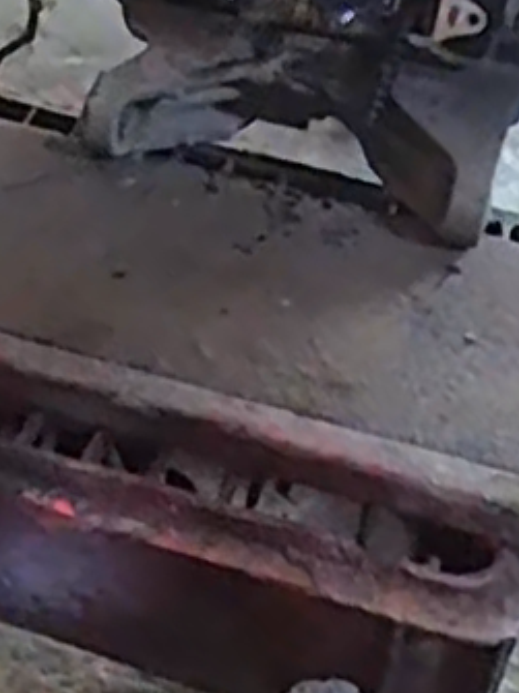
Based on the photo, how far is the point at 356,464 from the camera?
1.770 feet

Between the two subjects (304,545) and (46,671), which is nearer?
(304,545)

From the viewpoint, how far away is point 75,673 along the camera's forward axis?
0.79 meters

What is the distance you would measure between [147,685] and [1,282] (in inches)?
11.99

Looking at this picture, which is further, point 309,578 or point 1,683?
point 1,683

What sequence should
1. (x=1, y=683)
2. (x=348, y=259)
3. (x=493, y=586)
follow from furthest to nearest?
(x=1, y=683), (x=348, y=259), (x=493, y=586)

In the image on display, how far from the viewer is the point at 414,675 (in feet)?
1.90

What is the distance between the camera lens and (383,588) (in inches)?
21.27

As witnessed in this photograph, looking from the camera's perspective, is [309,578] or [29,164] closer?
[309,578]

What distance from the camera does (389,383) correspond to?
57.8 cm

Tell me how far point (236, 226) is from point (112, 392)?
0.13 meters

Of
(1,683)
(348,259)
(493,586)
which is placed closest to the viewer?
(493,586)

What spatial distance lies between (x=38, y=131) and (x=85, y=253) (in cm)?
10.9

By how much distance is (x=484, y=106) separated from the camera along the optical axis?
65.0 centimetres

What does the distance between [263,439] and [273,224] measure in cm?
14.3

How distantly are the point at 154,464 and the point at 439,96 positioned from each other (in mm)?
248

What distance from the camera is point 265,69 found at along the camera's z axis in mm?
658

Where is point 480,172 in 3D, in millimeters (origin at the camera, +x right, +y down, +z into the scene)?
(112, -89, 626)

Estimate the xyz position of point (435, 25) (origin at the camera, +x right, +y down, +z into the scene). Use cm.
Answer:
(9.3, -16.9, 64.0)

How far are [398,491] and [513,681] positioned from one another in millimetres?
330

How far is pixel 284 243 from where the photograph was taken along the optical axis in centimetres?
63.7

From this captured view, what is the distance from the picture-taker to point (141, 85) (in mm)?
656

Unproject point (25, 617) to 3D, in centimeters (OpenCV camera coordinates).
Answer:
(-12.4, 14.2, 65.5)
